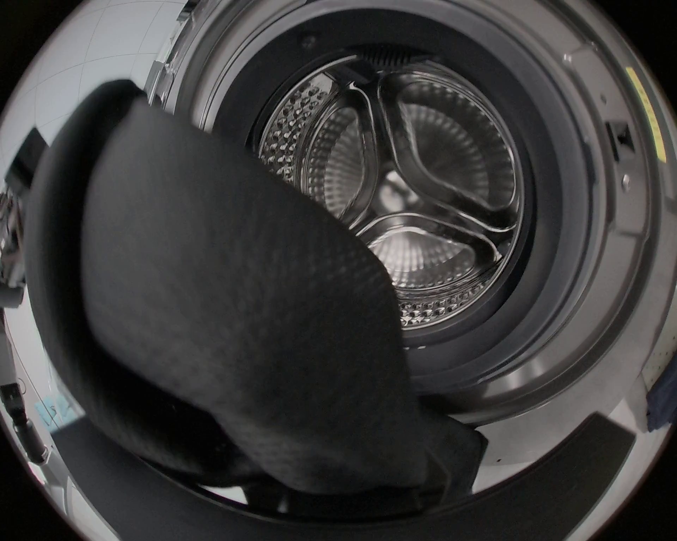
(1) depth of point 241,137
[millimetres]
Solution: 151 millimetres
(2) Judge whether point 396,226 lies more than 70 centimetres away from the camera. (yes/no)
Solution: no
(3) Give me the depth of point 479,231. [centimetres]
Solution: 30.0 centimetres
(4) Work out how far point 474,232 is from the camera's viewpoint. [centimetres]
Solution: 30.7 centimetres
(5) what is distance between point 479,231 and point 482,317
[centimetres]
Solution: 24.8 centimetres
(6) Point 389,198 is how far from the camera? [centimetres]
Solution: 35.1 centimetres
